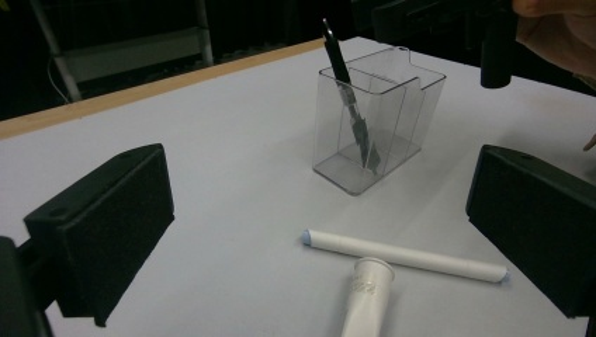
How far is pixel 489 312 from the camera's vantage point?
199 mm

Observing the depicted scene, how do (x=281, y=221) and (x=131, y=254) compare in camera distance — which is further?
(x=281, y=221)

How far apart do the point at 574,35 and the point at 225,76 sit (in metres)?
0.44

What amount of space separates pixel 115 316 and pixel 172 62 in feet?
6.06

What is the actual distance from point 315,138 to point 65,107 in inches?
15.71

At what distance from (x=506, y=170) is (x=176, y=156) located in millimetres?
315

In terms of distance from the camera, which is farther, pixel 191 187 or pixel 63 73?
pixel 63 73

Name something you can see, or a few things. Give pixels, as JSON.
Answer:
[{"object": "clear plastic holder", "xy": [380, 118]}]

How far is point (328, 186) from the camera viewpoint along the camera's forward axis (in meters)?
0.30

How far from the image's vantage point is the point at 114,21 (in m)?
1.62

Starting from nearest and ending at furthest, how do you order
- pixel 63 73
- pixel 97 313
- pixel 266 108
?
pixel 97 313 < pixel 266 108 < pixel 63 73

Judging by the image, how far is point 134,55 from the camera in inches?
63.50

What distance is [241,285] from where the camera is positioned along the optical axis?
210mm

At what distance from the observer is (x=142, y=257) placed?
3.02 inches

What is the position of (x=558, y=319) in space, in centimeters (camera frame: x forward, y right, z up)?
(19.7, 16.9, -9.8)

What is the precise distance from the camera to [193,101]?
0.43 metres

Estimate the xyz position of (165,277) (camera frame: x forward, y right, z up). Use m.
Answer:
(0.213, -0.093, -0.076)

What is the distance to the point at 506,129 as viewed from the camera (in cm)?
39.1
